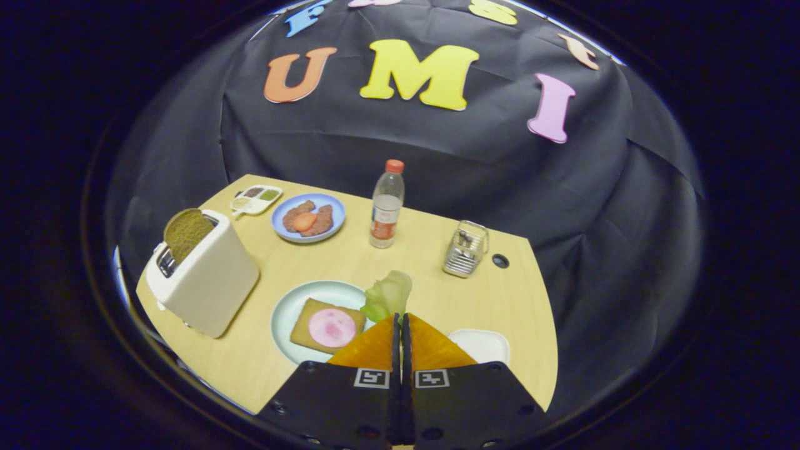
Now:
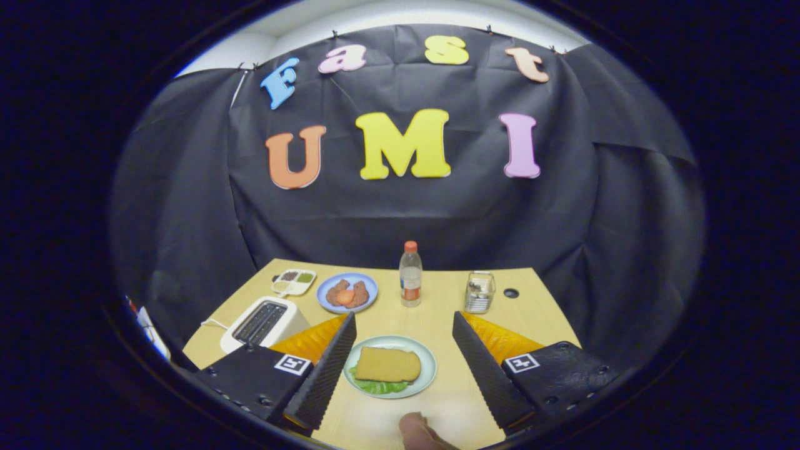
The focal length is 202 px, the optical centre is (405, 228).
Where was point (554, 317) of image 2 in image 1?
[538, 302]
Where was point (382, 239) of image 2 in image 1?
[368, 163]
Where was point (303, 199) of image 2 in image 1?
[291, 113]
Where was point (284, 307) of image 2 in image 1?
[215, 223]
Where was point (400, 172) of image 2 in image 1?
[406, 96]
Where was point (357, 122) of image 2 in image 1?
[372, 45]
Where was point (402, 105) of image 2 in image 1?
[428, 38]
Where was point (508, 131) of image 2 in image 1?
[542, 89]
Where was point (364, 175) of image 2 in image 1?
[364, 93]
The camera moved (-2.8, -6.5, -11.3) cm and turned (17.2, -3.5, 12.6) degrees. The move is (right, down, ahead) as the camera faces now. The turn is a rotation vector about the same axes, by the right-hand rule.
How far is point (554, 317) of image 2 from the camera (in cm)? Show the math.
In image 1: (538, 302)
Lens distortion: too large to triangulate
Depth by eye ~ 41.5 cm
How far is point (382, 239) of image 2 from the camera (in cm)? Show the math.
In image 1: (368, 163)
Lens distortion: too large to triangulate
Depth by eye ~ 84.9 cm
